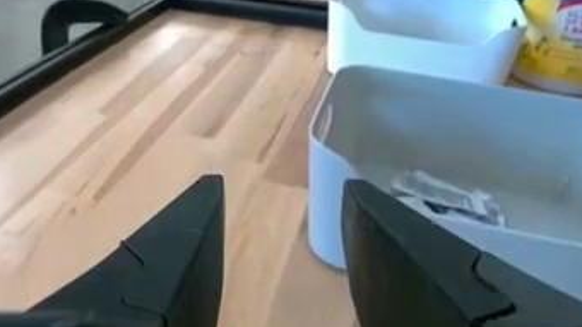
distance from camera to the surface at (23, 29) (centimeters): 321.3
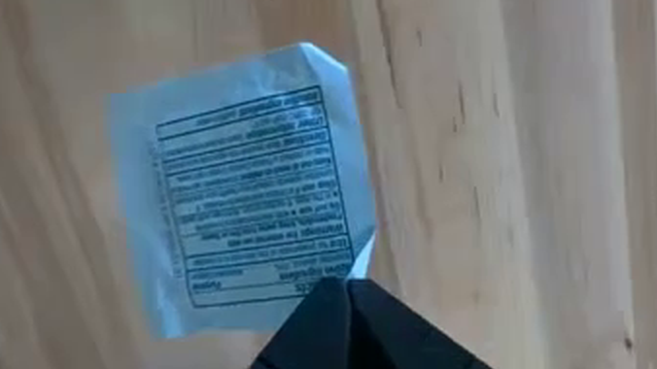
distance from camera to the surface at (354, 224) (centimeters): 11.5
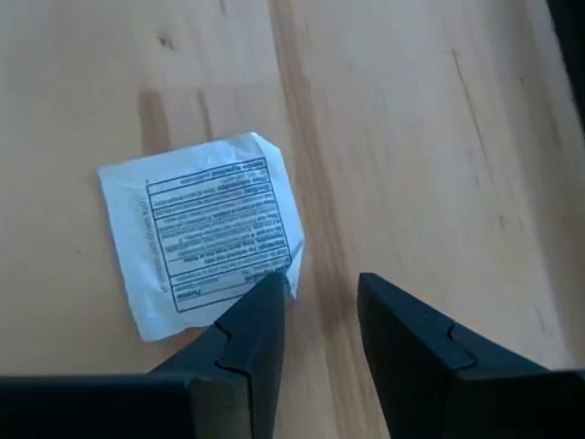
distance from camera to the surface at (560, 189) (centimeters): 12.4
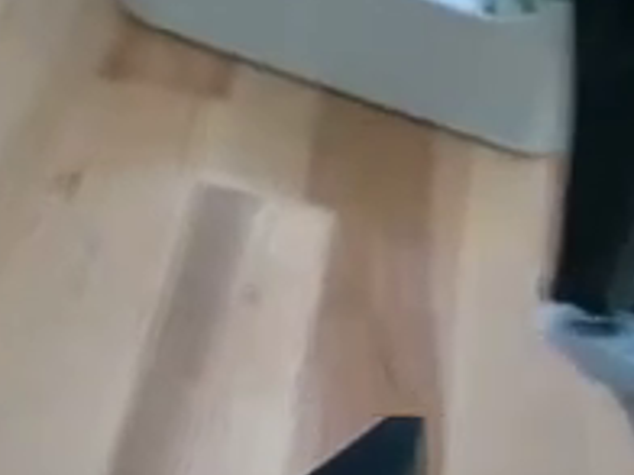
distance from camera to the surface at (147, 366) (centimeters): 30.7
